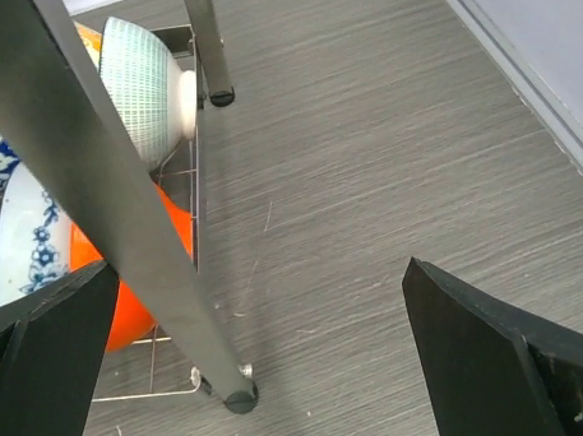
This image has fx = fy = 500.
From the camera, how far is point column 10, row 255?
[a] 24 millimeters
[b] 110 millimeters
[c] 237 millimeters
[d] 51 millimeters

c

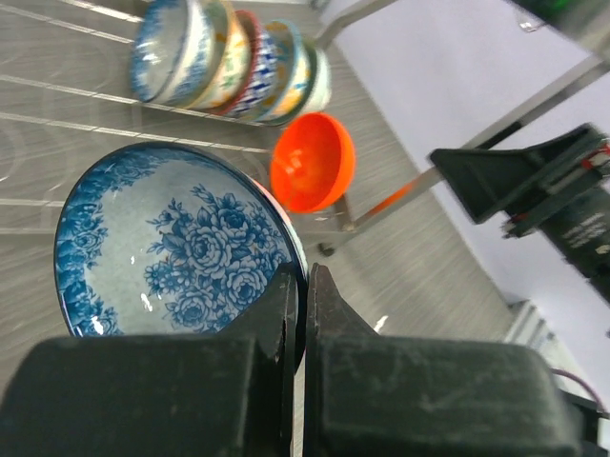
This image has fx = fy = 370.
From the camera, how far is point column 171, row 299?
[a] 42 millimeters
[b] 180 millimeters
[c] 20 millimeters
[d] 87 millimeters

b

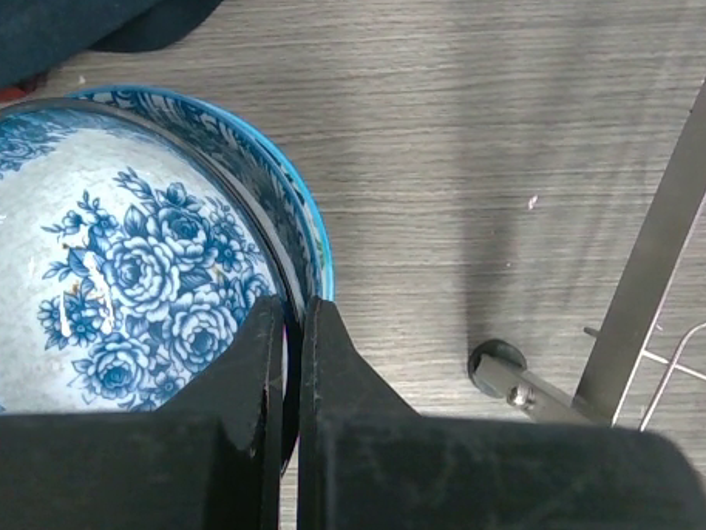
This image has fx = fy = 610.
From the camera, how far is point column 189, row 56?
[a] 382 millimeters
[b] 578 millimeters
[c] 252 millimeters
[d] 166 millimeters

c

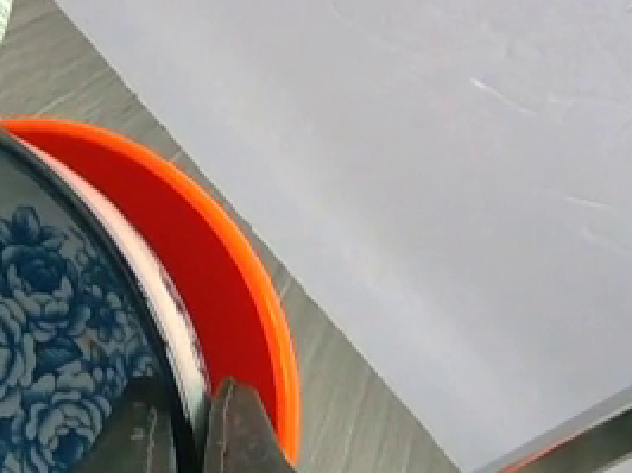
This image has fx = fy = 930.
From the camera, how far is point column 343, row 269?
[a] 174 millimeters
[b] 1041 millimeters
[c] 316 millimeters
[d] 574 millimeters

d

